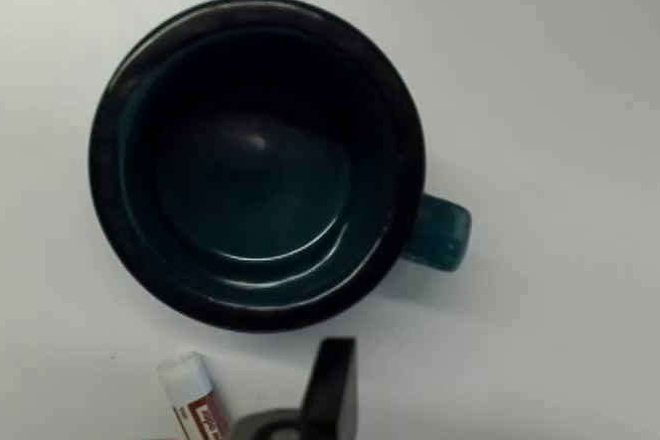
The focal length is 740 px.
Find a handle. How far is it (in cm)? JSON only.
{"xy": [441, 232], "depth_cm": 26.0}
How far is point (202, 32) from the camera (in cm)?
22.1
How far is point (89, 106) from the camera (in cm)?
29.7
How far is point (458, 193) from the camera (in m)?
0.340
